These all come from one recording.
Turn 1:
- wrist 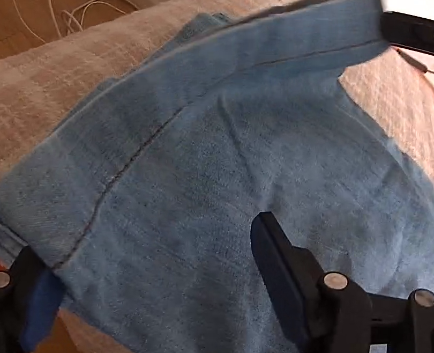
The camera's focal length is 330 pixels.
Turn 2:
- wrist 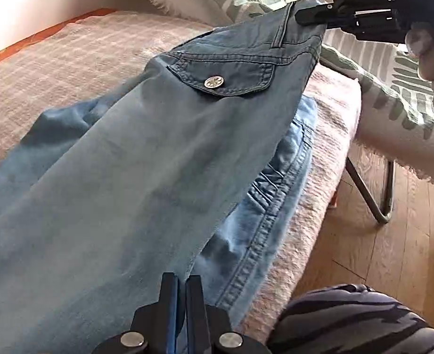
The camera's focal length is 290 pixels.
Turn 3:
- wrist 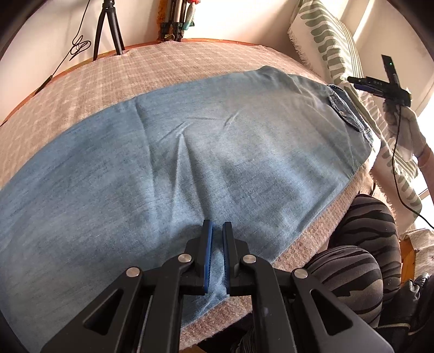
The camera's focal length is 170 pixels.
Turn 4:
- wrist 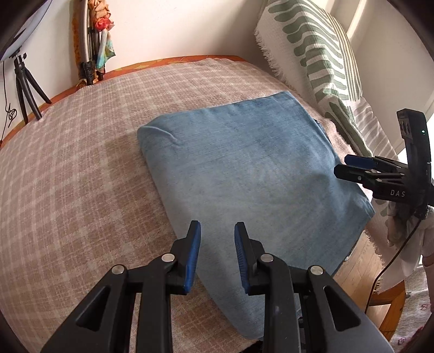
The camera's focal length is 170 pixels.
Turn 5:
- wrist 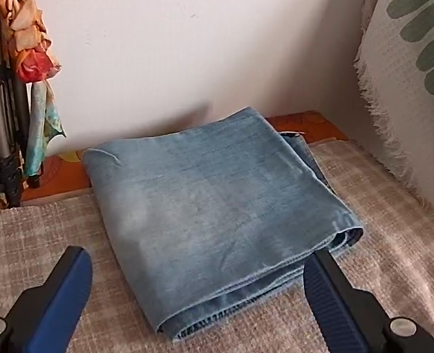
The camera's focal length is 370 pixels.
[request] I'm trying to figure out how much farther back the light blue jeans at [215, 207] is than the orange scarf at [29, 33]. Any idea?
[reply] About 4.1in.
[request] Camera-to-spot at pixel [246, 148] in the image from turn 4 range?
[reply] About 7.2in.
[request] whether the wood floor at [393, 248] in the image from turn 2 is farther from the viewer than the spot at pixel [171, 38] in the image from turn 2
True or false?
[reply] True.
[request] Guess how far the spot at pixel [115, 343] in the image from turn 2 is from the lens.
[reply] About 2.5in.
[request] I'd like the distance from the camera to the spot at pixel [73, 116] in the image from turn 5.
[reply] About 17.6in.
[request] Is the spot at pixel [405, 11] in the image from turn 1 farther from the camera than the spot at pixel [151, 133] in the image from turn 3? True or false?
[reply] True.
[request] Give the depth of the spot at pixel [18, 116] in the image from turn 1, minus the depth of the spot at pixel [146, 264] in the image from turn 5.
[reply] -8.1in.
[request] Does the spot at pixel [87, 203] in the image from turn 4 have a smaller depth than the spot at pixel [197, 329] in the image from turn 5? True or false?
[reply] True.
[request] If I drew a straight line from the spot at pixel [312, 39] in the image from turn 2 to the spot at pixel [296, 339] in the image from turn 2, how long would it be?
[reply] About 9.6in.
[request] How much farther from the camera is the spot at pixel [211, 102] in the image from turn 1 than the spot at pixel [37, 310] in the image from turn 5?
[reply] 3.3in.
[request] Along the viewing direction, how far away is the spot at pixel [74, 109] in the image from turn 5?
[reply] About 17.4in.
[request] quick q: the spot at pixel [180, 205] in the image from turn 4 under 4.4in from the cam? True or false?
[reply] False.
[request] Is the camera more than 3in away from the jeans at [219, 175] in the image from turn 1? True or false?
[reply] True.
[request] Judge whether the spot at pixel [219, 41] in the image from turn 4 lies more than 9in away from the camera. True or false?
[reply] True.
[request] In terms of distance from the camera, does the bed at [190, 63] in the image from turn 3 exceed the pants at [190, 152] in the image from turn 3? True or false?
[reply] True.
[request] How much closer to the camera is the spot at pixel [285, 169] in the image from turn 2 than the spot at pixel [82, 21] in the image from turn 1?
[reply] 15.4in.
